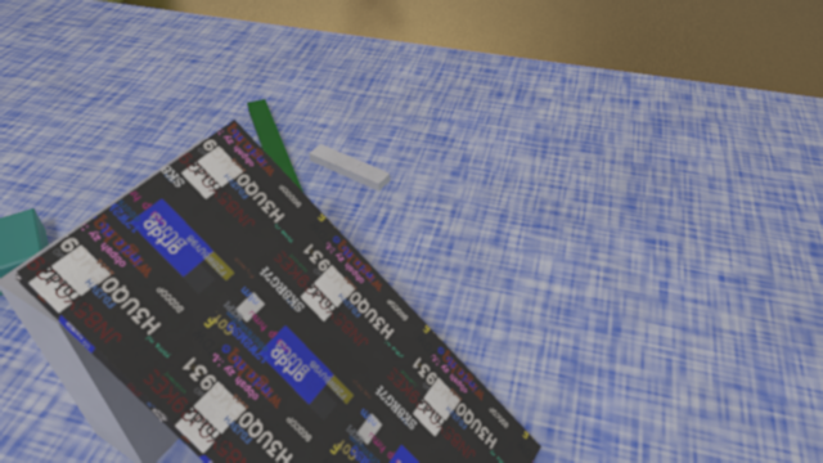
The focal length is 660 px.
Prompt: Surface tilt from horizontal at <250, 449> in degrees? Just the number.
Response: 37

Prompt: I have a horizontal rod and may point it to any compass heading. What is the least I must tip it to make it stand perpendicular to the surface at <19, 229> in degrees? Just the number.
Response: 90

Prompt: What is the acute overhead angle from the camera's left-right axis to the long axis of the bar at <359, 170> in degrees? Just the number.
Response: 34

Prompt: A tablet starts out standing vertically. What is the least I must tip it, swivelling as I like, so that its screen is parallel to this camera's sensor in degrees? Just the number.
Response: 44

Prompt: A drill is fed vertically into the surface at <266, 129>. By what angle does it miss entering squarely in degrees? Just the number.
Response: 0

